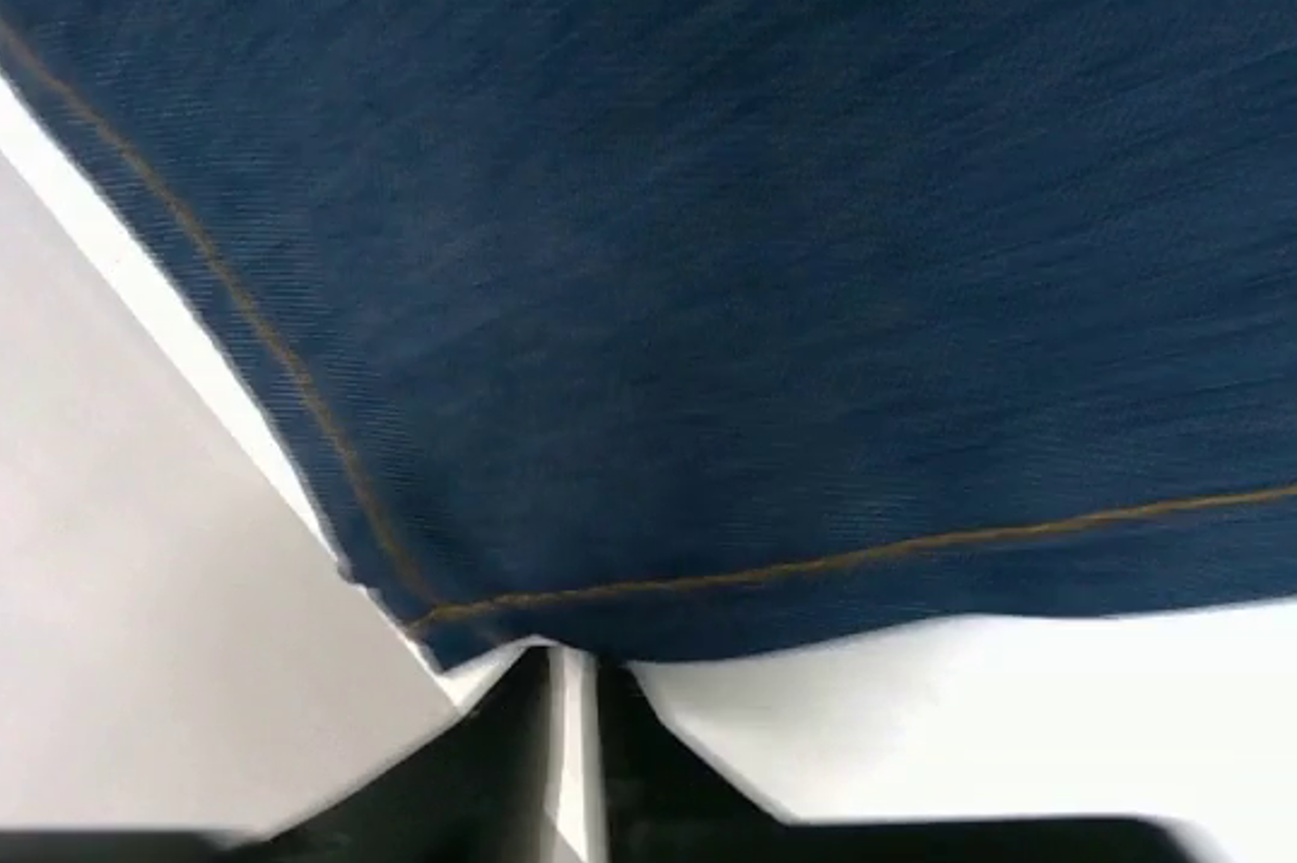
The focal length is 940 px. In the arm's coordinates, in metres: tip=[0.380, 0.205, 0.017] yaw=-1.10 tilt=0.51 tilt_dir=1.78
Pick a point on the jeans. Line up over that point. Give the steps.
Jeans: at (811, 285)
Where the gripper would land: (582, 652)
Offset right in the picture ≈ 0.027 m
Offset up in the picture ≈ 0.067 m
Picture right, in the arm's axes = (cos(yaw), sin(yaw)) = (cos(-1.10), sin(-1.10)) = (0.454, -0.891)
Picture up, in the arm's axes = (-sin(yaw), cos(yaw)) = (0.891, 0.454)
Move = offset right × picture right + offset up × picture up = 0.027 × (0.454, -0.891) + 0.067 × (0.891, 0.454) = (0.072, 0.006) m
Goal = tip + move = (0.380, 0.205) + (0.072, 0.006) = (0.452, 0.211) m
Distance to move = √(0.072² + 0.006²) = 0.072 m
Lined up already (within 0.02 m)? 0.072 ≥ 0.02, so no
